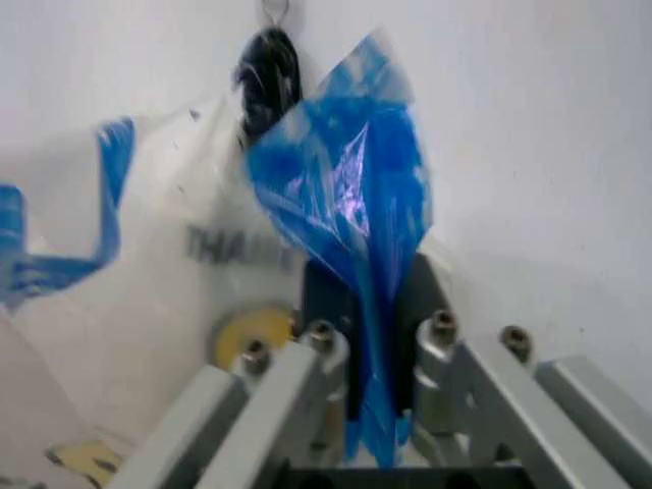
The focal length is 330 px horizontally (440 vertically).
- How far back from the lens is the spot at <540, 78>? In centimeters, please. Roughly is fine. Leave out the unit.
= 21
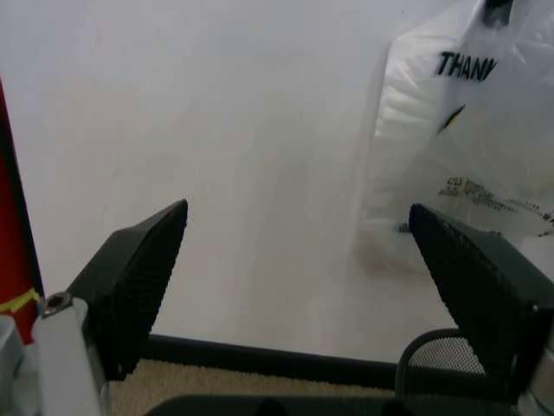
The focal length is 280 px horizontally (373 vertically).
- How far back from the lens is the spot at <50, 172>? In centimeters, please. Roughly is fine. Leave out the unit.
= 52
